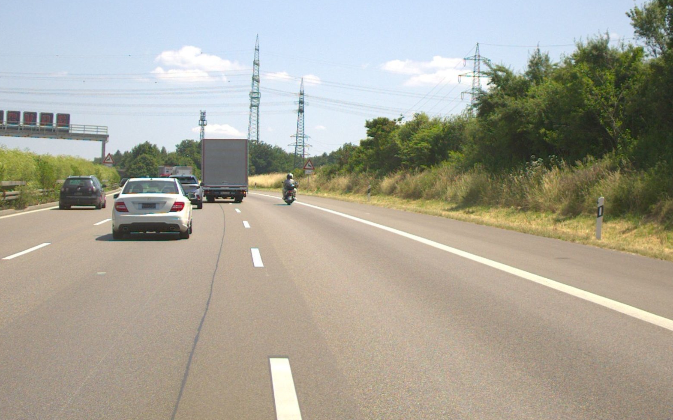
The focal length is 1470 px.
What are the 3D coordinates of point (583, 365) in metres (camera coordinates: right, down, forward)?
(2.02, 1.27, 12.09)

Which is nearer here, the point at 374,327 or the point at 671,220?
the point at 374,327

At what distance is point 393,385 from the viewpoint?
10.9 metres

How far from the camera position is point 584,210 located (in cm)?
4829

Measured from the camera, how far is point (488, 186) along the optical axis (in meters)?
67.2

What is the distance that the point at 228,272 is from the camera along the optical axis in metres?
22.7

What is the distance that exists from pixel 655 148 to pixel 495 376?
4045 cm

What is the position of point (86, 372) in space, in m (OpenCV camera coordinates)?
(-1.90, 1.23, 11.13)

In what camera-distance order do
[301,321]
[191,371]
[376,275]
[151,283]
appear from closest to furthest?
[191,371] → [301,321] → [151,283] → [376,275]

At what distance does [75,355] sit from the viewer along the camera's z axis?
1237 cm

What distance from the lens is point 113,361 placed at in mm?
11856

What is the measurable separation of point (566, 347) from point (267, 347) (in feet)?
8.89

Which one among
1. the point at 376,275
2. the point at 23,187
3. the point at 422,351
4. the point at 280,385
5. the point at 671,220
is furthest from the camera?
the point at 23,187

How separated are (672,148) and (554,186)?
6591 mm

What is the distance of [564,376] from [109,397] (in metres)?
3.62

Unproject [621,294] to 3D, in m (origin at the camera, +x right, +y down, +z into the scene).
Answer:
(3.76, 1.10, 19.44)

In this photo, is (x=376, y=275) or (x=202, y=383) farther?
(x=376, y=275)

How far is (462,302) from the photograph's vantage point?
17915 millimetres

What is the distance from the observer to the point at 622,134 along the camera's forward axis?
57931mm

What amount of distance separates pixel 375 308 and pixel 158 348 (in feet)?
15.4

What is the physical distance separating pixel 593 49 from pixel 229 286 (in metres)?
44.8

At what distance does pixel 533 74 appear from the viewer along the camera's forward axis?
69081mm

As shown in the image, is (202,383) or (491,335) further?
(491,335)
